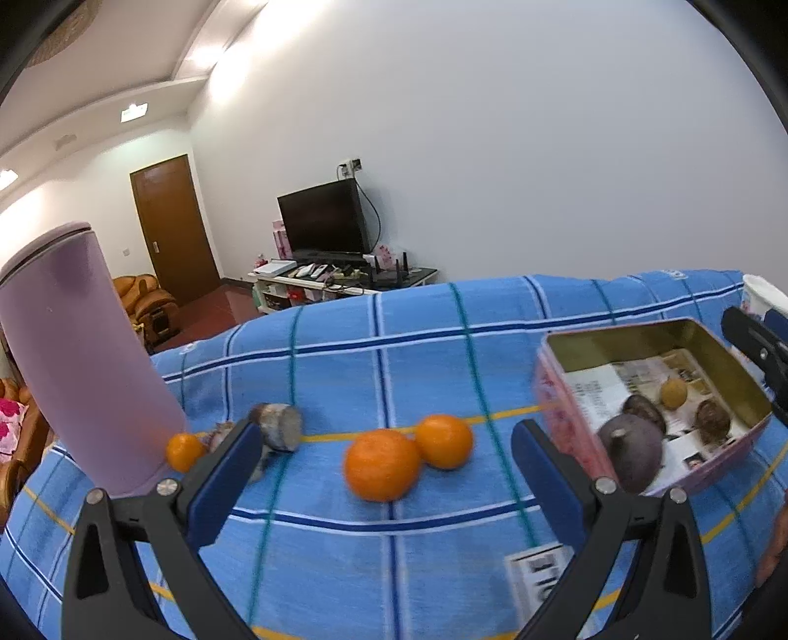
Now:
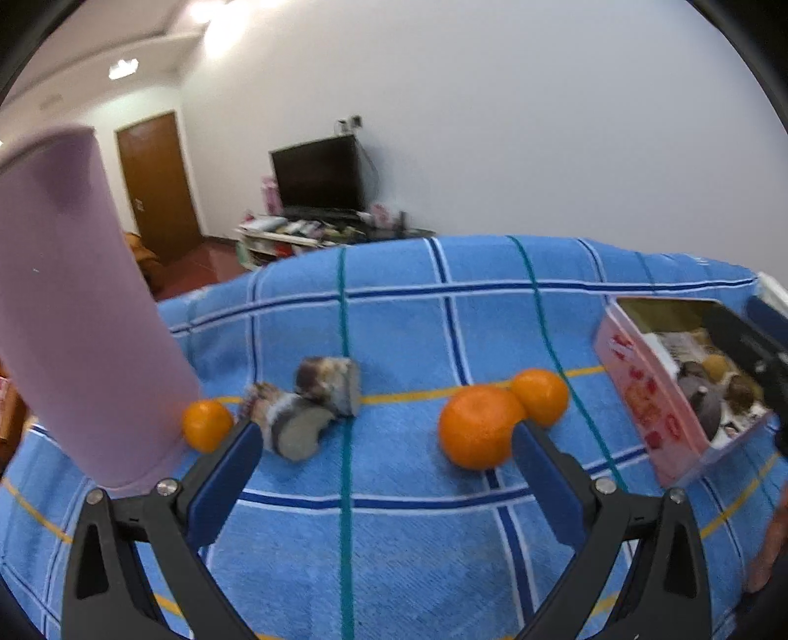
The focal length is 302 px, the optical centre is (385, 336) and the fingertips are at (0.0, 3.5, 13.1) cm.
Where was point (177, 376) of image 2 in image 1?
[168, 415]
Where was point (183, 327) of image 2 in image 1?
[178, 374]
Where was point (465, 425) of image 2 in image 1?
[360, 464]
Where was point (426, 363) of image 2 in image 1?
[356, 408]
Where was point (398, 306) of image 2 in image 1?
[336, 359]
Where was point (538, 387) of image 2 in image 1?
[438, 432]
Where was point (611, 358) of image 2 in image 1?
[542, 398]
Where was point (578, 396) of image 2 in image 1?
[499, 438]
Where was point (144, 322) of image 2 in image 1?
[139, 373]
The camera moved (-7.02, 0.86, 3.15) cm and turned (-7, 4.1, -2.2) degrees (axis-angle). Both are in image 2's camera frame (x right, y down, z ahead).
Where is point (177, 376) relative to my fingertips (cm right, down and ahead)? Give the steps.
Match in image 1: (168, 415)
Lens distortion: too large to triangulate
Estimated depth ≈ 17.2 cm
Right of the camera ≈ -14.4 cm
Down from the camera ≈ 2.8 cm
Offset = (right, down, depth) - fingertips = (-14.4, 2.8, 17.2) - (0.0, 3.5, 13.1) = (-14.4, -0.7, 4.1) cm
Between the fingers? no
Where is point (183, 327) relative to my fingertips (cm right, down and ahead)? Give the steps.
Match in image 1: (178, 374)
Lens distortion: too large to triangulate
Estimated depth ≈ 24.4 cm
Right of the camera ≈ -19.4 cm
Down from the camera ≈ -0.9 cm
Offset = (right, down, depth) - fingertips = (-19.4, -0.9, 24.4) - (0.0, 3.5, 13.1) = (-19.4, -4.4, 11.3) cm
Between the fingers? no
